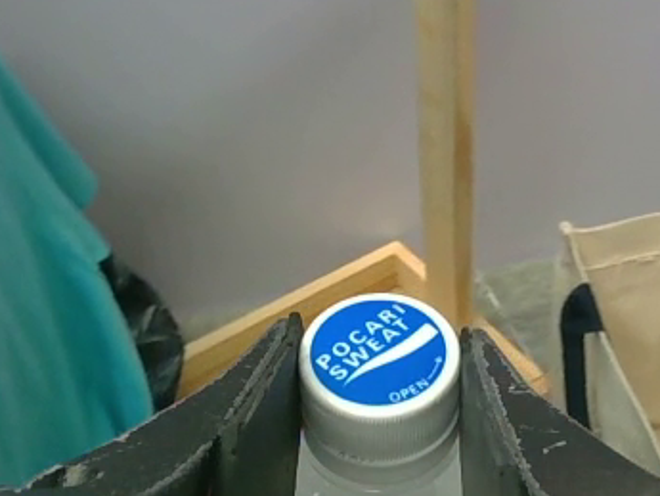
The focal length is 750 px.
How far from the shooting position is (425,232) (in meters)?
0.632

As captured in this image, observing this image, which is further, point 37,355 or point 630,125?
point 630,125

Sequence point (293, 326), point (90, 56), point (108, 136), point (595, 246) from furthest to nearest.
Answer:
1. point (108, 136)
2. point (90, 56)
3. point (595, 246)
4. point (293, 326)

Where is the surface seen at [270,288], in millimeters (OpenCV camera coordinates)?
(-60, 42, 800)

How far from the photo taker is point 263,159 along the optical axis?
0.694m

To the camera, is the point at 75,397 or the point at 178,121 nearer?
the point at 75,397

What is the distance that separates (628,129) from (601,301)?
0.945 feet

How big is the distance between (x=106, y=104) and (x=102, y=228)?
0.435 feet

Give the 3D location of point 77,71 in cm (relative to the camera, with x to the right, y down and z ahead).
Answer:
(-19.9, -14.0, 62.2)

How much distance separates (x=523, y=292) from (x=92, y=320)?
1.398 ft

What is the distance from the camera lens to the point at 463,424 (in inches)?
5.02

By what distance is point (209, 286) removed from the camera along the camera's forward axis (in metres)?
0.788

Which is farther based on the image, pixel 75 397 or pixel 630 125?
pixel 630 125

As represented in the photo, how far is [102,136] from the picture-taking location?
66.3cm

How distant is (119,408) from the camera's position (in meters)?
0.581

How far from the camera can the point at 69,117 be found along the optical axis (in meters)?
0.648

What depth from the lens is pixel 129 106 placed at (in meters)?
0.647

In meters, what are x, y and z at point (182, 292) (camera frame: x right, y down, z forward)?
(-0.149, 0.045, 0.790)

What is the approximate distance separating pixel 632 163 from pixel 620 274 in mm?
303

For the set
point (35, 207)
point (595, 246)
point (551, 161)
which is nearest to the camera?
point (595, 246)

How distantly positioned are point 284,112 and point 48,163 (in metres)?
0.199

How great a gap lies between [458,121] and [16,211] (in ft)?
0.969

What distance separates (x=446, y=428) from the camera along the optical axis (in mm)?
131
